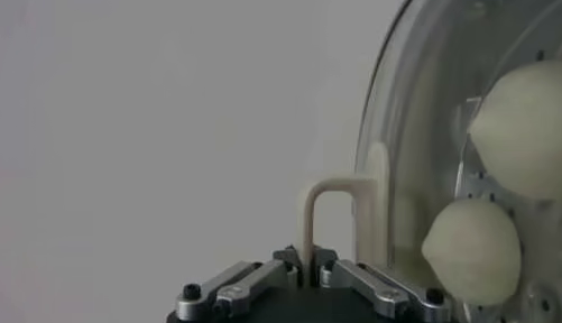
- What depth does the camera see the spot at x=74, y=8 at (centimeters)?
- 48.1 centimeters
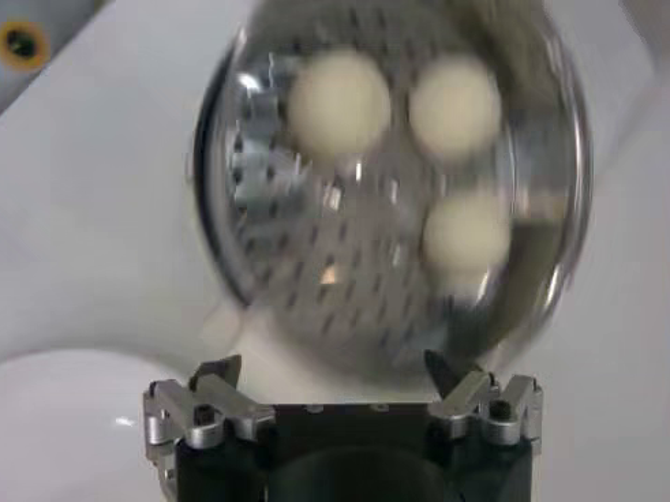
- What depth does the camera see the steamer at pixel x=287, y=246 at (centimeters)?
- 33.1 centimeters
